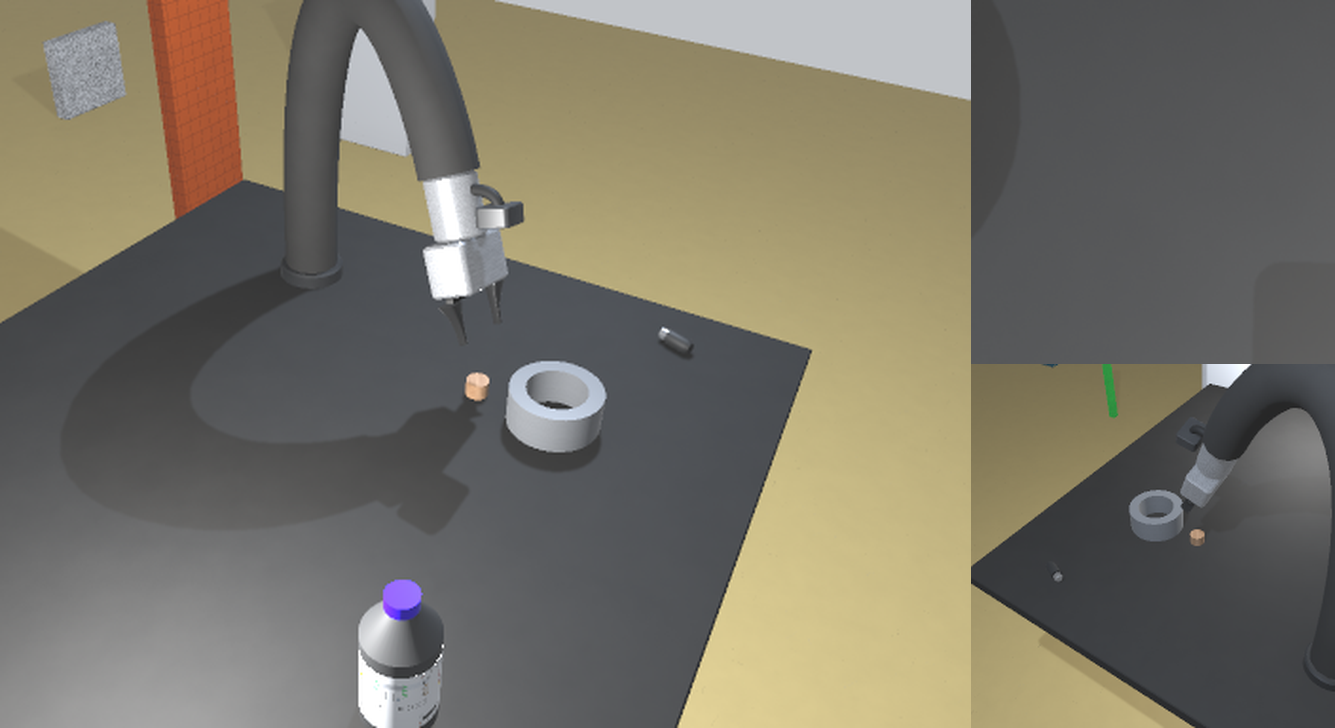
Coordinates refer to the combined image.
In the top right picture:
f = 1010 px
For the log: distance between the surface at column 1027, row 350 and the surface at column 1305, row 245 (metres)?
Around 0.09 m.
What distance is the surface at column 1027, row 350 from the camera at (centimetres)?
I'd estimate 25 cm.
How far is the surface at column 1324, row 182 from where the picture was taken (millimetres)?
It's roughly 306 mm from the lens.
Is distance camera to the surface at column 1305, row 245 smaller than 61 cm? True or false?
True.
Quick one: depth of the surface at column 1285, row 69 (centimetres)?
It's about 31 cm away.
